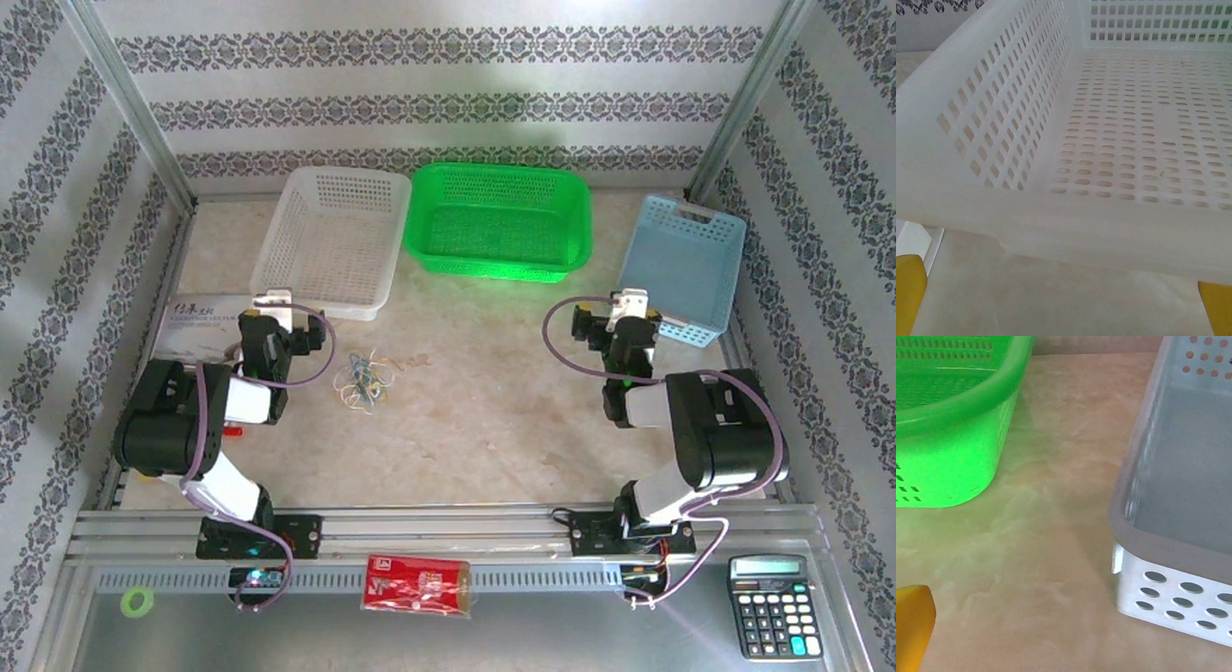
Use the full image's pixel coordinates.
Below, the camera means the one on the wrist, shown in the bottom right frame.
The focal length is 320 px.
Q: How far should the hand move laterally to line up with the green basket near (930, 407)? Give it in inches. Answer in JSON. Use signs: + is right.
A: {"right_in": -2.7}
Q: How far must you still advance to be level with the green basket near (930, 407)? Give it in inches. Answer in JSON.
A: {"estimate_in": 2.6}
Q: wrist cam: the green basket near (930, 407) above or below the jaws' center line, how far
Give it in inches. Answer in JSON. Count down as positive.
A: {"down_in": -1.7}
